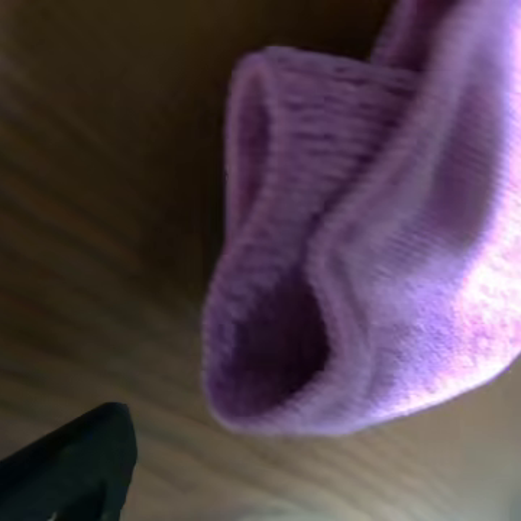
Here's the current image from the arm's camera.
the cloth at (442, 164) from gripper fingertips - 6.4 cm
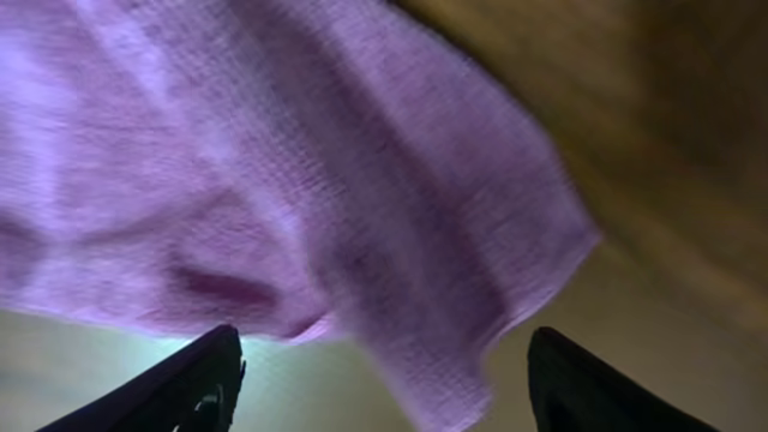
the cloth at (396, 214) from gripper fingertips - 6.3 cm
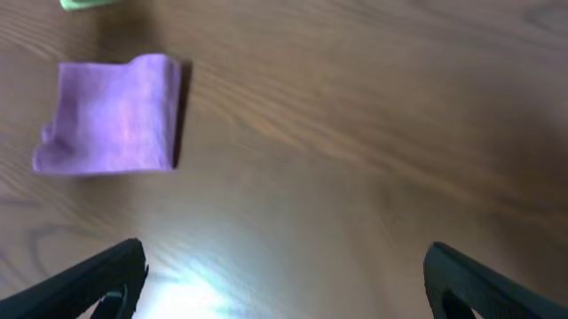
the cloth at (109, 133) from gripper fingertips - 31.5 cm
